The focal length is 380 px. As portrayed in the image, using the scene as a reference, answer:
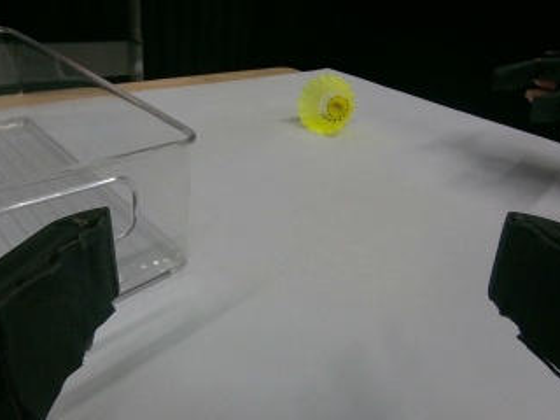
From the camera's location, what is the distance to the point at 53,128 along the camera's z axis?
0.299m

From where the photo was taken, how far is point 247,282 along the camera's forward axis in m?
0.206

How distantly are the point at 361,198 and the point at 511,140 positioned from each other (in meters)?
0.322

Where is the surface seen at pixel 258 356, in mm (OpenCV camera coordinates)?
(-10, 65, 168)

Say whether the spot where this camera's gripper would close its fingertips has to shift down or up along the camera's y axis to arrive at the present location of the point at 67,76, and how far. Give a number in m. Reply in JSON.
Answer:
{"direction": "up", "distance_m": 0.099}

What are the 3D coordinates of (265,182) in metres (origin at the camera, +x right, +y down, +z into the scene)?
(-0.012, -0.021, 0.300)

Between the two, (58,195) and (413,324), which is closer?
(58,195)

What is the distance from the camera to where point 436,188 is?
0.346 m

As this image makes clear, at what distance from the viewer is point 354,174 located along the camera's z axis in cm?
34.3

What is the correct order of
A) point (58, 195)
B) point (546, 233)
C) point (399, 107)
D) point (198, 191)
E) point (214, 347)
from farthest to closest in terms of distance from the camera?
point (399, 107) > point (198, 191) > point (214, 347) > point (58, 195) > point (546, 233)

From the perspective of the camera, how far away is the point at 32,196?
12.9 centimetres

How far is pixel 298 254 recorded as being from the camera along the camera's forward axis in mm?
234

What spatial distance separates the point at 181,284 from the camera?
195 mm

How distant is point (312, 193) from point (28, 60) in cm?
25.2

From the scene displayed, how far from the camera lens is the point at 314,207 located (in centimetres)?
28.3

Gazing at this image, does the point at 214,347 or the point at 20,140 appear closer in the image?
the point at 214,347

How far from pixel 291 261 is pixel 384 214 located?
102 millimetres

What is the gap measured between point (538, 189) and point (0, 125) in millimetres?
498

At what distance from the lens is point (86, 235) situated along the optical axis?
0.075 metres

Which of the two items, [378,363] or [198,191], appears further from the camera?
[198,191]

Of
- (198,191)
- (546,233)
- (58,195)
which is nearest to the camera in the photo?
(546,233)

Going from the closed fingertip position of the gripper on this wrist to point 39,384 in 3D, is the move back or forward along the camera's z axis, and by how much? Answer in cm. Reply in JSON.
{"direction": "back", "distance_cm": 5.3}

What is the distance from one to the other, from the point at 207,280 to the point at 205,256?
1.9cm

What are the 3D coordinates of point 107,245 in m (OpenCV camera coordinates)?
(-0.038, 0.008, 0.082)

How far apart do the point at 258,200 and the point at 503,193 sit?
24.0 cm

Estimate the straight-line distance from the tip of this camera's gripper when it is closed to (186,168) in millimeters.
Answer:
86

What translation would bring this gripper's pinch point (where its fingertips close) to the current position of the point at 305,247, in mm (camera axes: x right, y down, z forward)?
(9, 17, 128)
